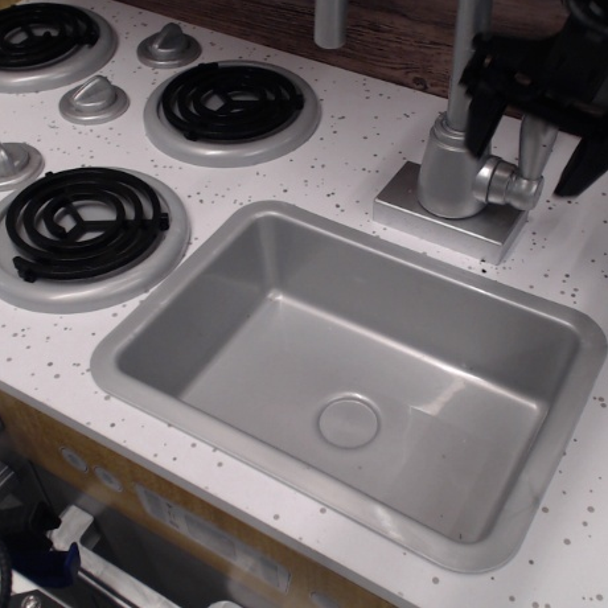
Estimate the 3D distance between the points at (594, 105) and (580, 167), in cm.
3.8
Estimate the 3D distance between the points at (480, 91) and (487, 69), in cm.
1.2
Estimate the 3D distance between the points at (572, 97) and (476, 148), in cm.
6.5
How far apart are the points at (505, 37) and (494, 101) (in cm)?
3.1
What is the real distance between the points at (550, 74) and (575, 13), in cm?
3.8
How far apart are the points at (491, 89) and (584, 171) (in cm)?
6.7
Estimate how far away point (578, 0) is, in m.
0.36
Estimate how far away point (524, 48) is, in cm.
40.2
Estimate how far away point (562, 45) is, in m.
0.37
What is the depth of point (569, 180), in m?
0.43
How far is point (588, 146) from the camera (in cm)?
41.6
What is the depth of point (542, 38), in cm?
40.8
